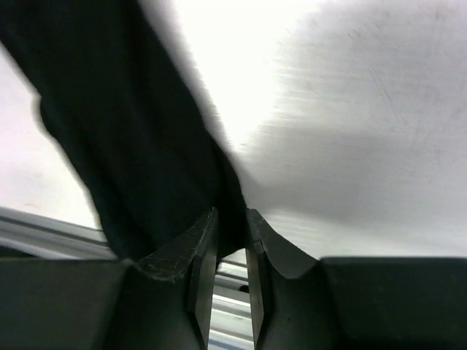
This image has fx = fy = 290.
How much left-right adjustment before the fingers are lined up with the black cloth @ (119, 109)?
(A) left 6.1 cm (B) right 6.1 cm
A

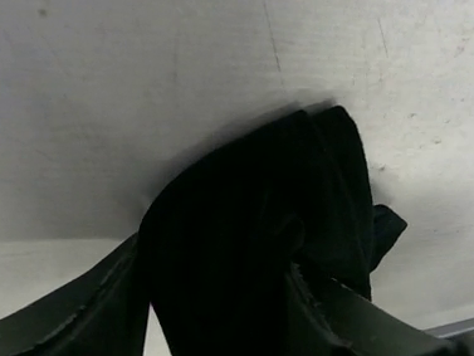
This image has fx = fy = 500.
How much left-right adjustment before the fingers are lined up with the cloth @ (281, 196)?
Right 1.9 cm.

